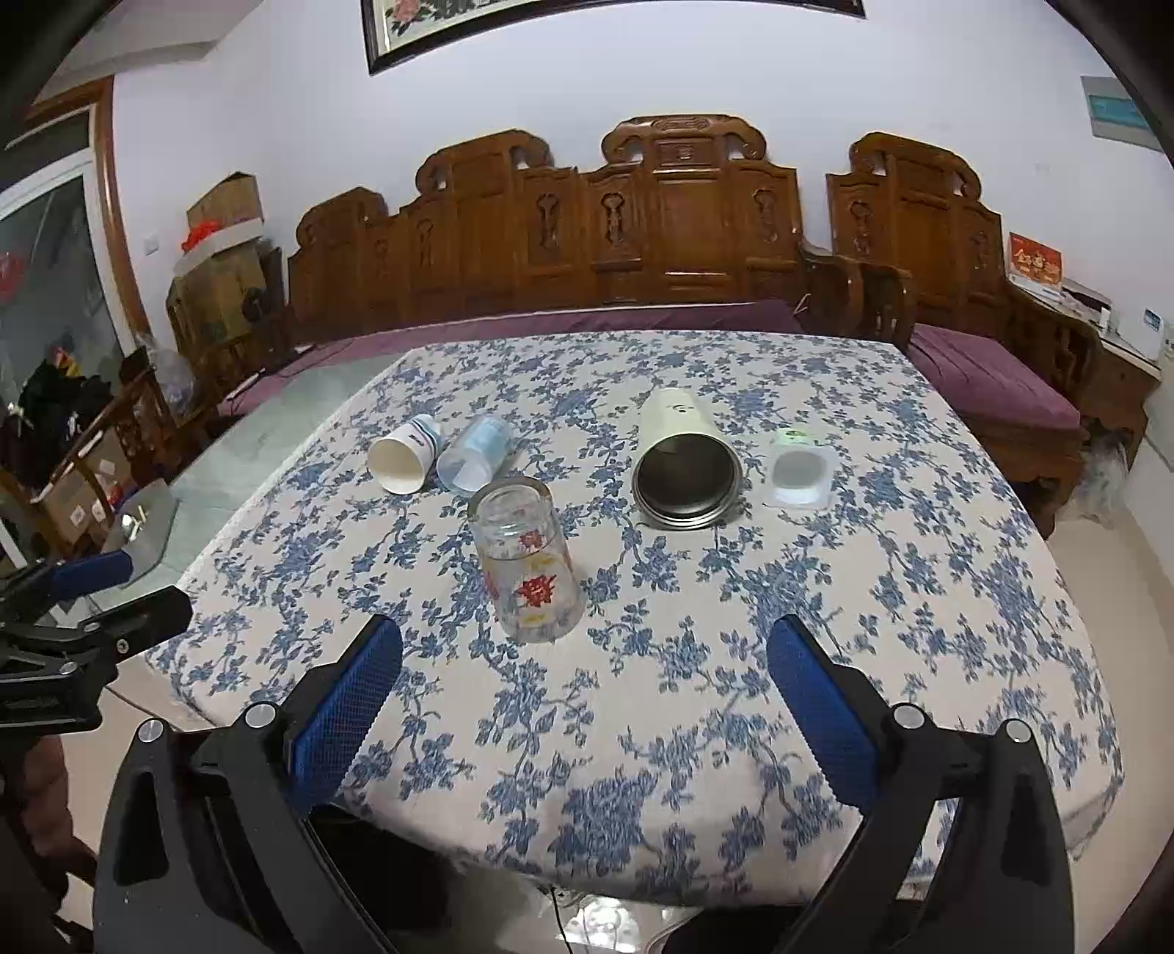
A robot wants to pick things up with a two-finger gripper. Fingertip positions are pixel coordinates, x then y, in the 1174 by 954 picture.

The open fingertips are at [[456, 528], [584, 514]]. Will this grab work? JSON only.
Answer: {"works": true}

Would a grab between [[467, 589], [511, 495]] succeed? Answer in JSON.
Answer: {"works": true}

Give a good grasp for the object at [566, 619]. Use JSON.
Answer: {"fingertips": [[462, 558], [577, 525]]}

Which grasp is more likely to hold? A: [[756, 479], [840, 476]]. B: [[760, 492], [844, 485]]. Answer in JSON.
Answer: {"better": "A", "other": "slips"}

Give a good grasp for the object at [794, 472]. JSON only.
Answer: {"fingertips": [[751, 471], [845, 483]]}

